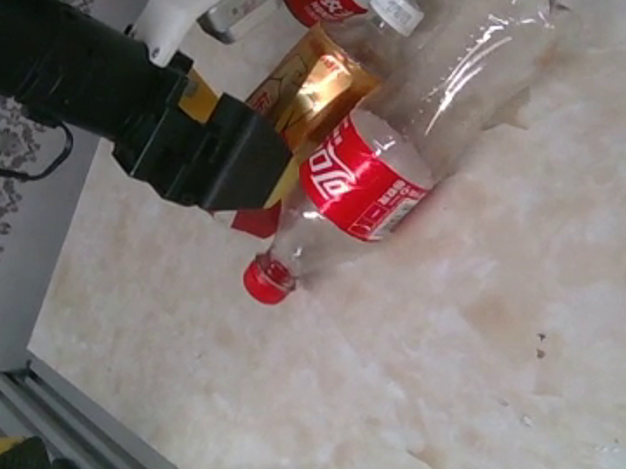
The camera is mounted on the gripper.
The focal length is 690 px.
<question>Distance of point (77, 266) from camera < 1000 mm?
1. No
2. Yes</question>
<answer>2.</answer>
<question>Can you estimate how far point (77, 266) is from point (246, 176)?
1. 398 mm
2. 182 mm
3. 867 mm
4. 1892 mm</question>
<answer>1.</answer>
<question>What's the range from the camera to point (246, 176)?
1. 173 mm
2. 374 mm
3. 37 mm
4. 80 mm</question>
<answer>2.</answer>
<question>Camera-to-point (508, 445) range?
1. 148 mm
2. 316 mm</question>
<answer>2.</answer>
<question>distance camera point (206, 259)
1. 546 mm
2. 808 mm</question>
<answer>1.</answer>
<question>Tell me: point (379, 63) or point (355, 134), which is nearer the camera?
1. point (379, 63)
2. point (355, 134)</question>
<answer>2.</answer>
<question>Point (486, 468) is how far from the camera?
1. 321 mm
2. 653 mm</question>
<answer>1.</answer>
